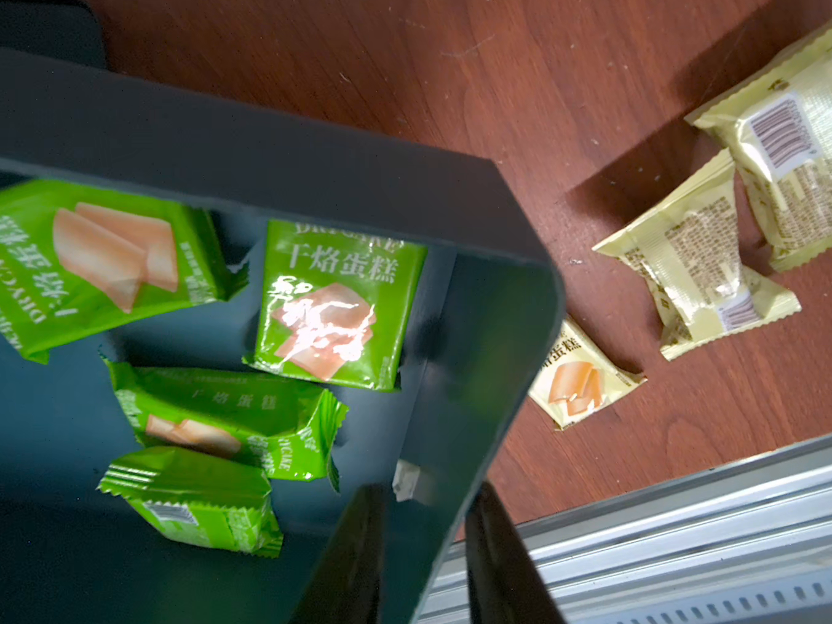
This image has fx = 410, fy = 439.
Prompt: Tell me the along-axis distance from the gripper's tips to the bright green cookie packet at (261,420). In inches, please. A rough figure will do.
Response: 2

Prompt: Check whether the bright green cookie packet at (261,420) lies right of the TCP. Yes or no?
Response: No.

